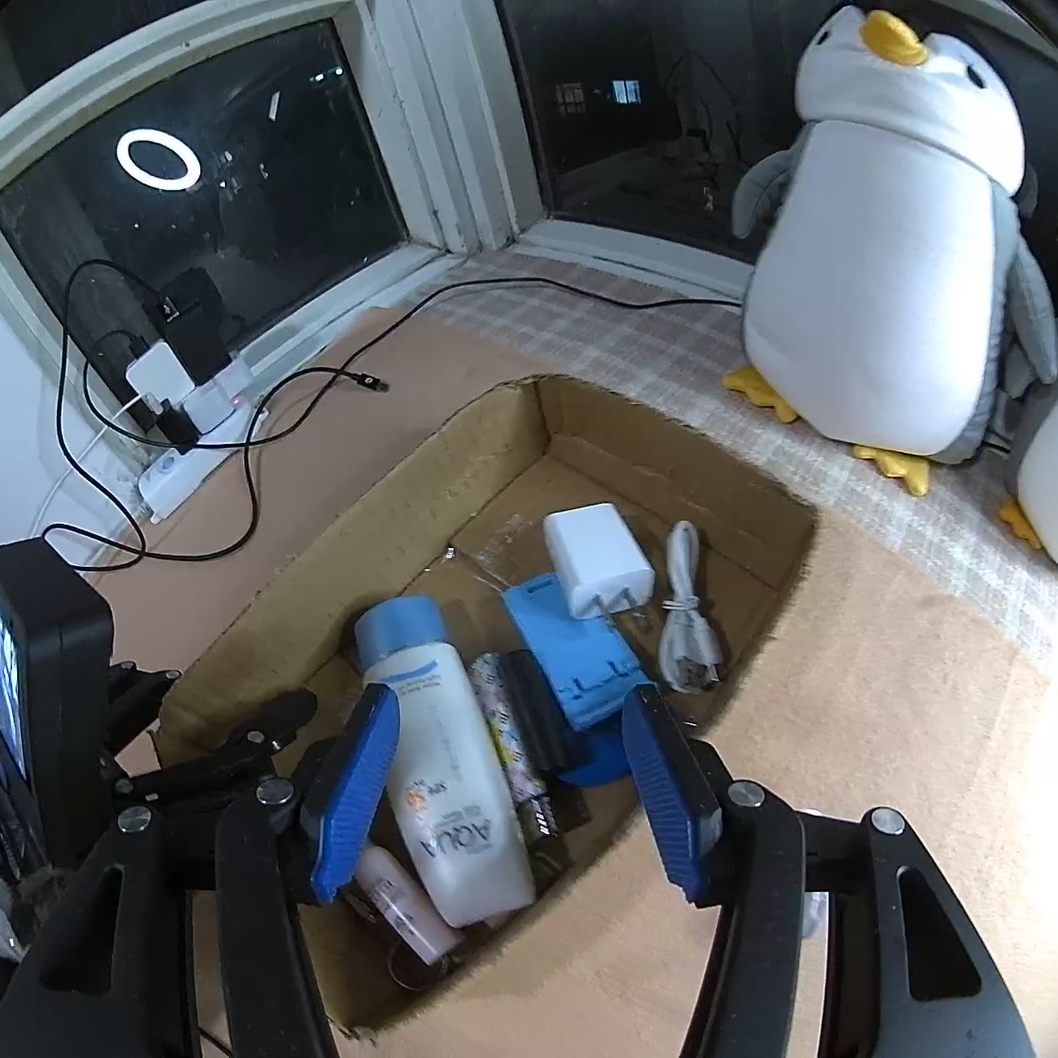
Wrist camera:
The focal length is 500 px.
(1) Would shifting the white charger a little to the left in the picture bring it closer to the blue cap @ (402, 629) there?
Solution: yes
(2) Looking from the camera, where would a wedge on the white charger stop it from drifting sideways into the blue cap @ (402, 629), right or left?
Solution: left
